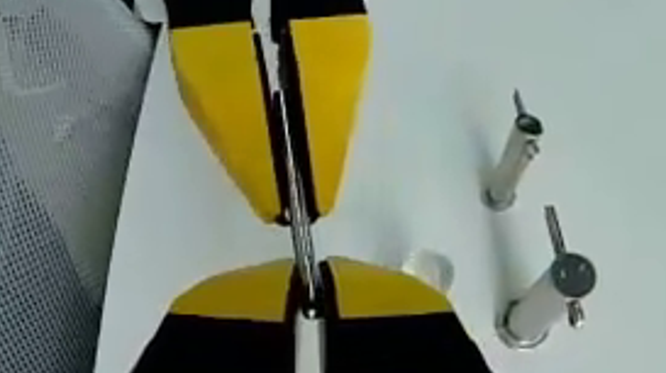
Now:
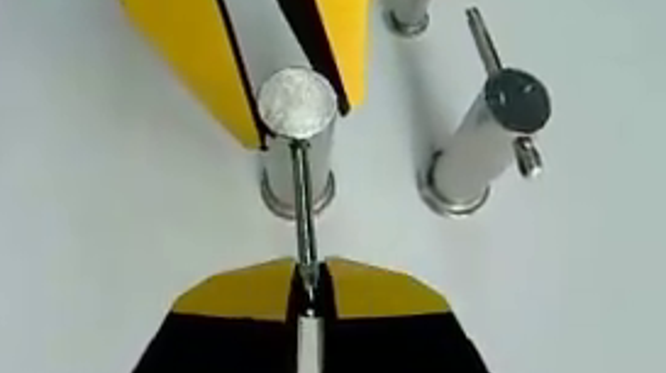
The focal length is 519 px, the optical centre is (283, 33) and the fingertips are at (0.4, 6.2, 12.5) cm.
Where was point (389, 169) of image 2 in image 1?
[474, 308]
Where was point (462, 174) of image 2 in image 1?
[530, 318]
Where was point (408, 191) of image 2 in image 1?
[487, 326]
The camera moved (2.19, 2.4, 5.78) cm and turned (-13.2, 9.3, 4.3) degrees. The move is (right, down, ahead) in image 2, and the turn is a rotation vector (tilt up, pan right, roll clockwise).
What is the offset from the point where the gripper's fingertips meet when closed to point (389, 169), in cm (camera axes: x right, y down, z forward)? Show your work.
In image 1: (474, 308)
Lens distortion: too large to triangulate
Depth by eye: about 17.8 cm
Right of the camera: about 3.8 cm
Down from the camera: about 4.9 cm
From the fingertips = (right, down, depth) - fingertips = (3.8, 4.9, 17.8) - (0.4, 6.2, 12.5) = (3.4, -1.3, 5.3) cm
Between the fingers? no
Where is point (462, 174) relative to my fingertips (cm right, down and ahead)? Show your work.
In image 1: (530, 318)
Lens distortion: too large to triangulate
Depth by eye: about 14.7 cm
Right of the camera: about 5.4 cm
Down from the camera: about 4.3 cm
From the fingertips = (right, down, depth) - fingertips = (5.4, 4.3, 14.7) - (0.4, 6.2, 12.5) = (5.0, -1.9, 2.2) cm
Between the fingers? no
